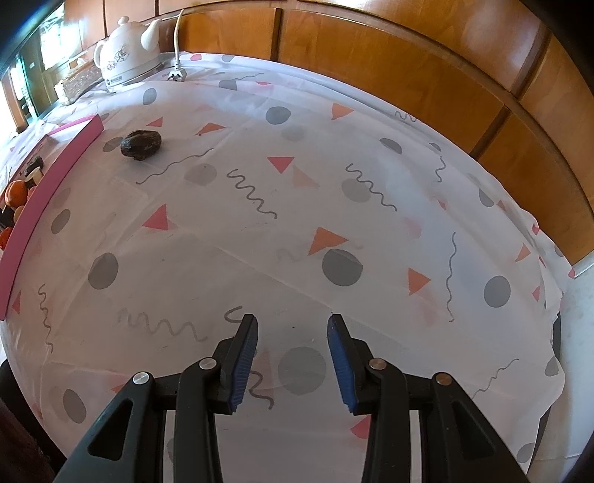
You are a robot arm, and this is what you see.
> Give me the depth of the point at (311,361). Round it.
0.13 metres from the camera.
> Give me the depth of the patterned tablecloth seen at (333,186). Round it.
0.21 metres from the camera.
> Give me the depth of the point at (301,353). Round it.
0.14 metres from the camera.
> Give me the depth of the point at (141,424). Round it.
0.04 metres from the camera.
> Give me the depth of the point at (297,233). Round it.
0.18 metres from the camera.
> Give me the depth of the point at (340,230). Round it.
0.18 metres from the camera.
